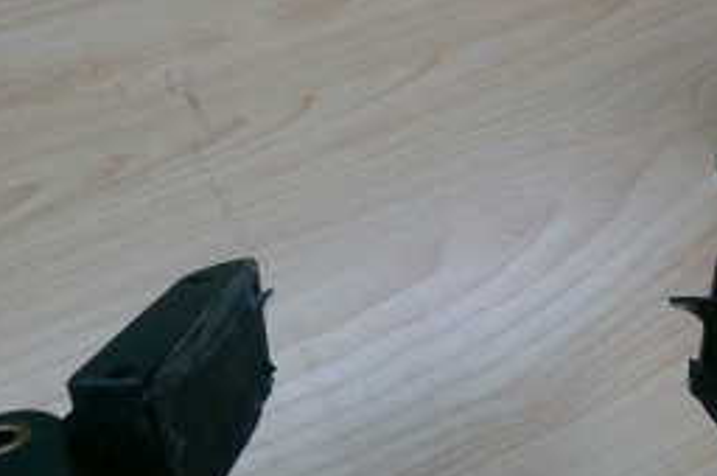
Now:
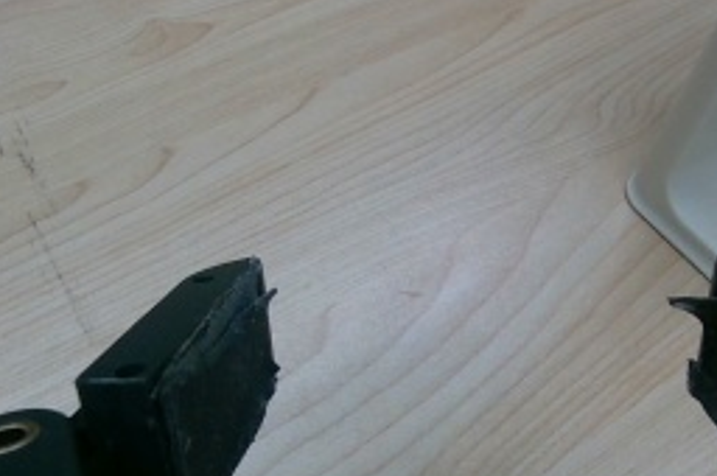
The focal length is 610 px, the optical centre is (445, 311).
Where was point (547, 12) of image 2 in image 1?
[651, 3]
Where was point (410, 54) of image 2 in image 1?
[523, 32]
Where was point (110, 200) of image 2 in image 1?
[260, 134]
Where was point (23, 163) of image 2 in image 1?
[190, 100]
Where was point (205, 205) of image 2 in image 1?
[340, 145]
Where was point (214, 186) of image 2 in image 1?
[348, 130]
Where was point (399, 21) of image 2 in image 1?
[514, 3]
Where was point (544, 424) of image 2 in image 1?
[632, 351]
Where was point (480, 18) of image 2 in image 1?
[588, 5]
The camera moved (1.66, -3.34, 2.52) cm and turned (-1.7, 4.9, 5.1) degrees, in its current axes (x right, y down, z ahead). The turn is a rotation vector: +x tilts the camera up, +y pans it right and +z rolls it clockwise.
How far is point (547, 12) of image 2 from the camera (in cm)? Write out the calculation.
In image 1: (651, 3)
Lens distortion: small
With the camera's turn undone = (651, 3) rotated by (1.7, -4.9, -5.1) degrees = (569, -27)
Shift in y = -27 - 12 = -39 px
Pixels from centre = -27 - 311 = -338 px
Depth = (focal length * move down - pixels from centre * move ahead) / shift = (610 * (-3.34) - (-338) * 2.52) / (-39) = (-2037.4 - (-851.76)) / (-39) = -1185.64 / (-39) = 30.4 cm
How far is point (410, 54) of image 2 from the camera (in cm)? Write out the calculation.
In image 1: (523, 32)
Lens distortion: small
With the camera's turn undone = (523, 32) rotated by (1.7, -4.9, -5.1) degrees = (445, 8)
Shift in y = 8 - 54 = -46 px
Pixels from centre = 8 - 311 = -303 px
Depth = (focal length * move down - pixels from centre * move ahead) / shift = (610 * (-3.34) - (-303) * 2.52) / (-46) = (-2037.4 - (-763.56)) / (-46) = -1273.84 / (-46) = 27.7 cm
